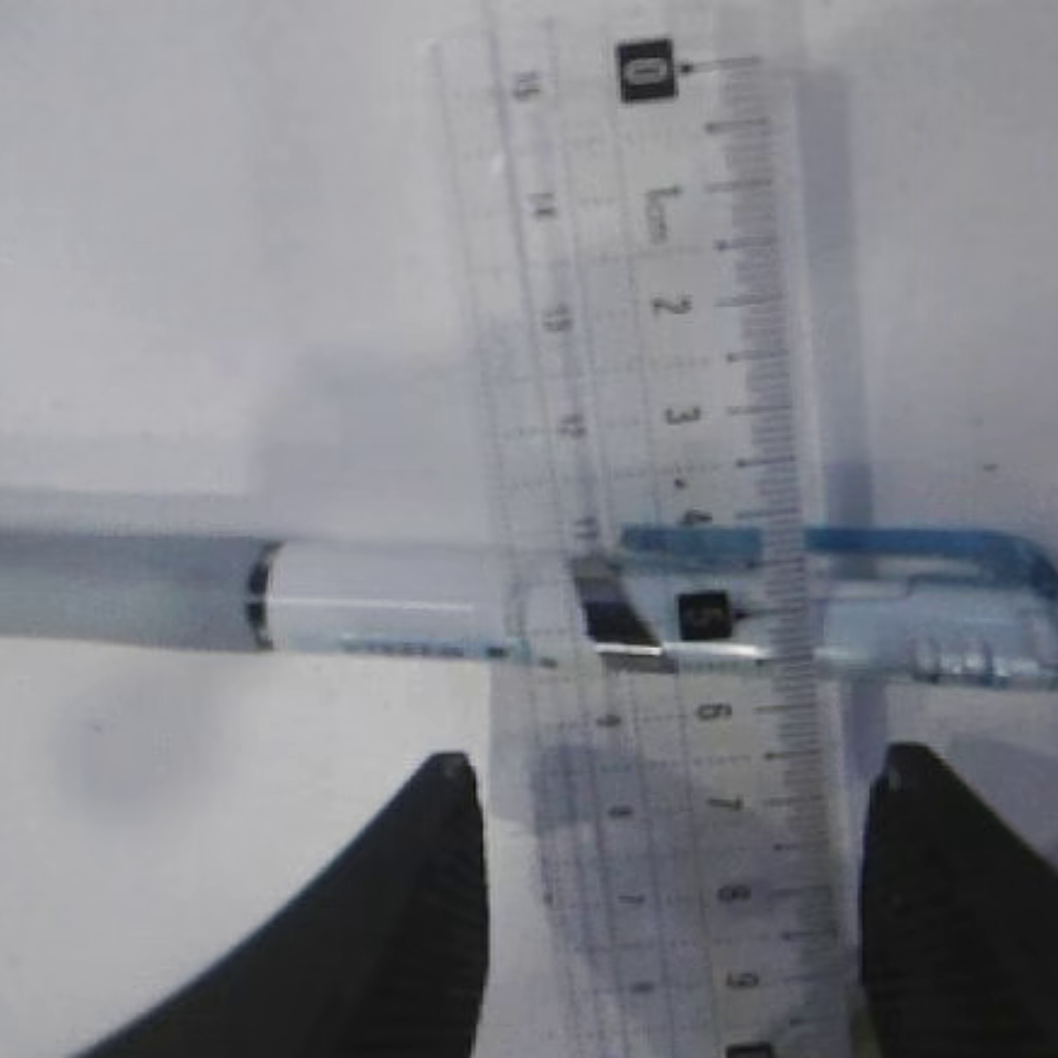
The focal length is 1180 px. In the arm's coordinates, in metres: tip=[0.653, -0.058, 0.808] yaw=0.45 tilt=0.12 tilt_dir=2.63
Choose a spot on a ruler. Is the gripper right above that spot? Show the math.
Ruler: at (617, 143)
Going straight down, the gripper lands at: (667, 772)
Error right in the image ~ -0.006 m
Error up in the image ~ 0.062 m
Image right, in the arm's axes = (cos(yaw), sin(yaw)) = (cos(0.45), sin(0.45)) = (0.900, 0.435)
Image up, in the arm's axes = (-sin(yaw), cos(yaw)) = (-0.435, 0.900)
Move = error right * image right + error up * image up = -0.006 * (0.900, 0.435) + 0.062 * (-0.435, 0.900) = (-0.032, 0.053) m
Goal = tip + move = (0.653, -0.058) + (-0.032, 0.053) = (0.621, -0.005) m
Distance to move = sqrt((-0.032)**2 + 0.053**2) = 0.062 m
Lined up (within 0.02 m)? 0.062 >= 0.02, so no
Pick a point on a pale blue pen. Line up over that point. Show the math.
Pale blue pen: at (981, 609)
Going straight down, the gripper lands at: (667, 772)
Error right in the image ~ 0.032 m
Error up in the image ~ 0.017 m
Image right, in the arm's axes = (cos(yaw), sin(yaw)) = (cos(0.45), sin(0.45)) = (0.900, 0.435)
Image up, in the arm's axes = (-sin(yaw), cos(yaw)) = (-0.435, 0.900)
Move = error right * image right + error up * image up = 0.032 * (0.900, 0.435) + 0.017 * (-0.435, 0.900) = (0.021, 0.029) m
Goal = tip + move = (0.653, -0.058) + (0.021, 0.029) = (0.674, -0.029) m
Distance to move = sqrt(0.021**2 + 0.029**2) = 0.036 m
Lined up before the move (within 0.02 m)? 0.036 >= 0.02, so no
